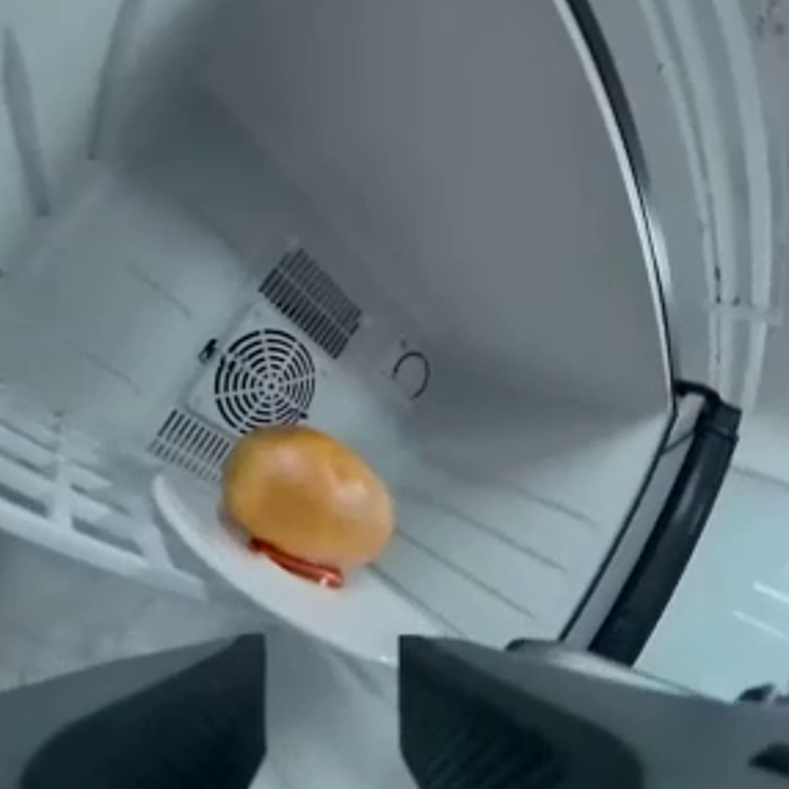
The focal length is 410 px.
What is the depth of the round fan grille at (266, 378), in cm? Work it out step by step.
Actual size ≈ 7.1 cm
Edges: (216, 387), (314, 370)
Size in the image = sqrt((314 - 216)^2 + (387 - 370)^2) = 99 px
Distance = focal length * actual size / size in the image = 410 * 7.1 / 99 = 29.4 cm
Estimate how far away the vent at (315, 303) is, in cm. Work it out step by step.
Actual size ≈ 7.5 cm
Edges: (277, 266), (350, 338)
Size in the image = sqrt((350 - 277)^2 + (338 - 266)^2) = 103 px
Distance = focal length * actual size / size in the image = 410 * 7.5 / 103 = 29.9 cm
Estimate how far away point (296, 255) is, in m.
0.268
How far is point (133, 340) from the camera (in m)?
0.225
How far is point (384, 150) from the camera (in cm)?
20.0
